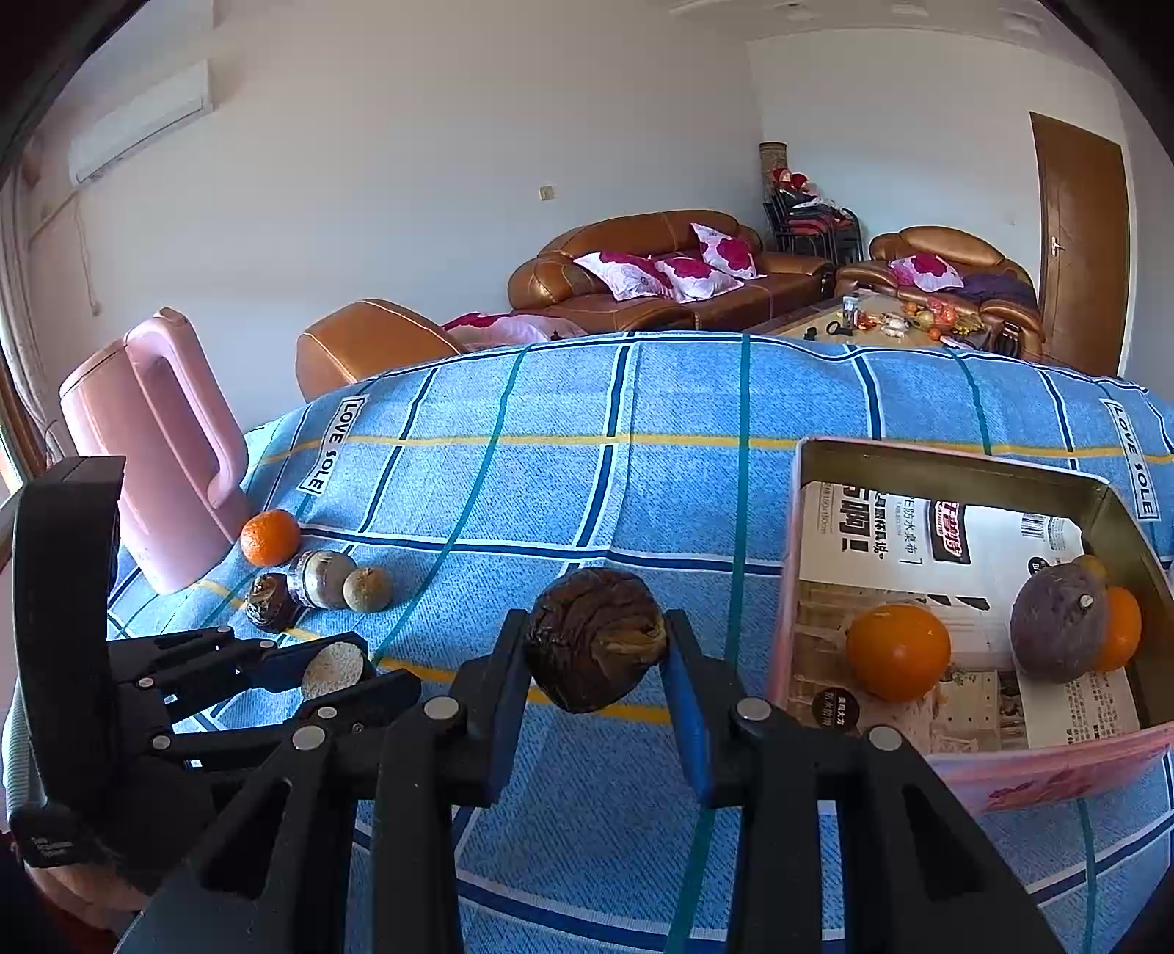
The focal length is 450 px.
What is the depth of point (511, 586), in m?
0.213
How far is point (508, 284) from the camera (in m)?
2.299
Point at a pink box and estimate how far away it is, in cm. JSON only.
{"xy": [954, 470], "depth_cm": 17.0}
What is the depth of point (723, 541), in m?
0.214
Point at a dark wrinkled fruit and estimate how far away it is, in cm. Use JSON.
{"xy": [596, 650], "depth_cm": 10.0}
